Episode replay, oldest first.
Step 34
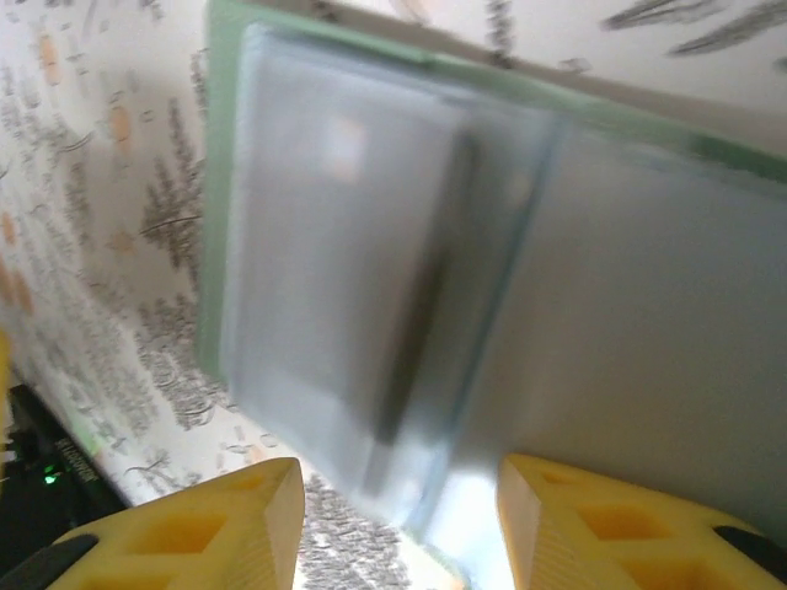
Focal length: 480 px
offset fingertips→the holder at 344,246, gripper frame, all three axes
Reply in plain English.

Move the gripper 1.2cm to the left, 3.7cm up and 3.0cm forward.

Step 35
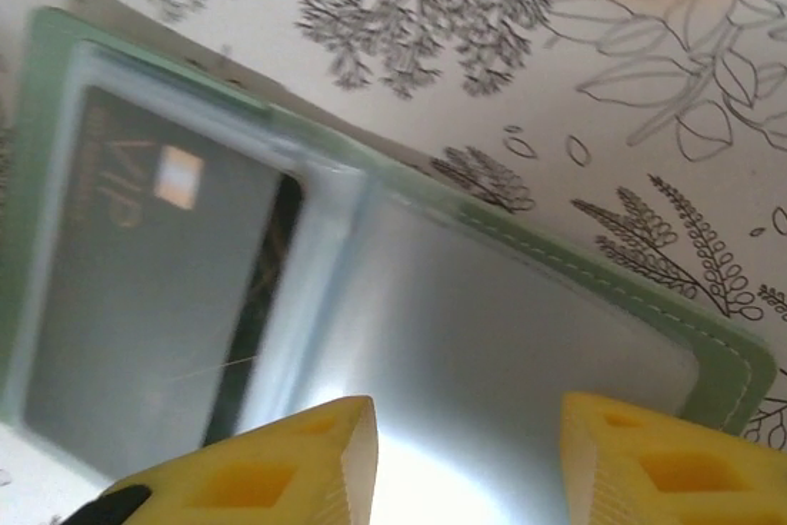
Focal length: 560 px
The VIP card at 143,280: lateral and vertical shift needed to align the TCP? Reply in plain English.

It needs 6.8cm to the left and 0.9cm up.

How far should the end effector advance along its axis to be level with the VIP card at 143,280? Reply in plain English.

3.0cm forward.

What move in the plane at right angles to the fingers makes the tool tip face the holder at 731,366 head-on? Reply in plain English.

Adjust 4.5cm to the right and 0.7cm up.

